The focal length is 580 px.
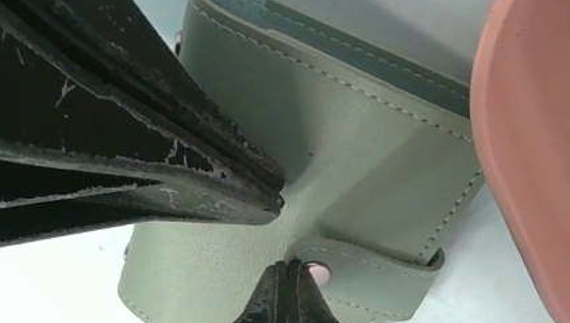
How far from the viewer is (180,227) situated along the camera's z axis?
0.164 meters

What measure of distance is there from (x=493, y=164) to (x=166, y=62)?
5.9 centimetres

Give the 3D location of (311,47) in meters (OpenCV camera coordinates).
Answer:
(0.006, -0.024, 0.129)

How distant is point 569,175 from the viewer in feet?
0.448

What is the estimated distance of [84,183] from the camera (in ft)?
0.353

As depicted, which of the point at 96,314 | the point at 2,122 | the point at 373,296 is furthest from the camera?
the point at 96,314

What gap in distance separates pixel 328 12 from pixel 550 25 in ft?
0.159

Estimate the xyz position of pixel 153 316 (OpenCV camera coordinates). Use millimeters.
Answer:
(-41, 49, 180)

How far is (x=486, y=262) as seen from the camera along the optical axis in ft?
0.510

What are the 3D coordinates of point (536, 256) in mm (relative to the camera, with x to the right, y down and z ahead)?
(46, 17, 103)

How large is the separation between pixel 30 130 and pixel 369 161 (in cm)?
7.8

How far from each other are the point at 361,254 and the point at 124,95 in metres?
0.074

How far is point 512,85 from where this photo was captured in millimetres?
131

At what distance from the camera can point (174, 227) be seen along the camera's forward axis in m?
0.165

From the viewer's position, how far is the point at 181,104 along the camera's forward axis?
104mm

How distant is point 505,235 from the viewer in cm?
15.1

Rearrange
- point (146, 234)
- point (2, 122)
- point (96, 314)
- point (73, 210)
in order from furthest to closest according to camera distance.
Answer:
point (96, 314), point (146, 234), point (73, 210), point (2, 122)

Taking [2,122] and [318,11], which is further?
[318,11]

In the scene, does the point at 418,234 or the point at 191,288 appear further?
the point at 191,288

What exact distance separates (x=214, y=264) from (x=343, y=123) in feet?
0.194

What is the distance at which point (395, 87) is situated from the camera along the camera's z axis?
0.127m

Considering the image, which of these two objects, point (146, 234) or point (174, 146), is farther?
point (146, 234)

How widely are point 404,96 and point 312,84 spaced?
20 millimetres
